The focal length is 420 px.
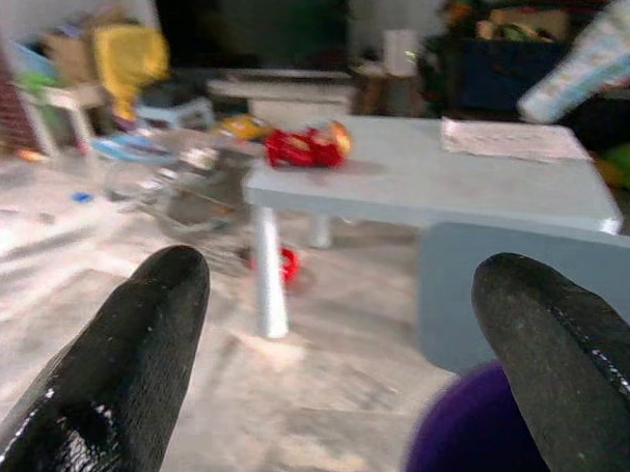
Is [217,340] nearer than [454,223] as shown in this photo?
No

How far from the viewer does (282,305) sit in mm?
1081

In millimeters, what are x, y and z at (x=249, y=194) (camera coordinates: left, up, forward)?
(142, 90, 914)

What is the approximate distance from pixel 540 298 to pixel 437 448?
28.8 centimetres

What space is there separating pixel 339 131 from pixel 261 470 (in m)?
0.729

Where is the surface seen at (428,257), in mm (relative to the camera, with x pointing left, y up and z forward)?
(-124, -24, 464)

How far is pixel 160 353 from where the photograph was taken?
68 mm

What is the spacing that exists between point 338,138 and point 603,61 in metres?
0.855

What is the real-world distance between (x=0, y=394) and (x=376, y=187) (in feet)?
3.359

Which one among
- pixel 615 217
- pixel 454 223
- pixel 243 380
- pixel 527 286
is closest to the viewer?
pixel 527 286

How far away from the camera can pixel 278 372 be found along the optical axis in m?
1.042

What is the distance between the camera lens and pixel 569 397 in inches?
2.66

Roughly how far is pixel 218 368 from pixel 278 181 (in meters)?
0.505

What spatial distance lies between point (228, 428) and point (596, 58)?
1385mm

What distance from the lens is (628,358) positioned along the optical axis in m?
0.062

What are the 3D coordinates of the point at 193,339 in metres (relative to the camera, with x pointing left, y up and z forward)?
(0.026, -0.022, 0.089)

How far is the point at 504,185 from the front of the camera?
34.35 inches

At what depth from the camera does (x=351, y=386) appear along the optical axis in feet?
3.286

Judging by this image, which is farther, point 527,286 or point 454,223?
point 454,223

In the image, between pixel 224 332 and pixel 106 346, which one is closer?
pixel 106 346

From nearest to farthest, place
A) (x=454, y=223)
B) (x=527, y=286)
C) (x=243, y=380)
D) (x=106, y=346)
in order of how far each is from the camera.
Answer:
1. (x=106, y=346)
2. (x=527, y=286)
3. (x=454, y=223)
4. (x=243, y=380)

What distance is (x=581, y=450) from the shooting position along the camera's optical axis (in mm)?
65

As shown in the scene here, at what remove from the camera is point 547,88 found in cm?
127.1
